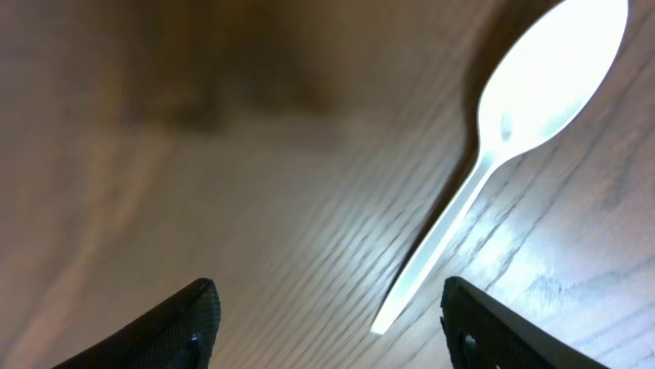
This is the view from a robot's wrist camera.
If the jaws kept going straight ahead, would they pass within 4 cm of the spoon? Format: JSON
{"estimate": false}
Along the gripper's pointing direction, would the spoon lie beyond a 3 cm advance? Format: JSON
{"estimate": true}
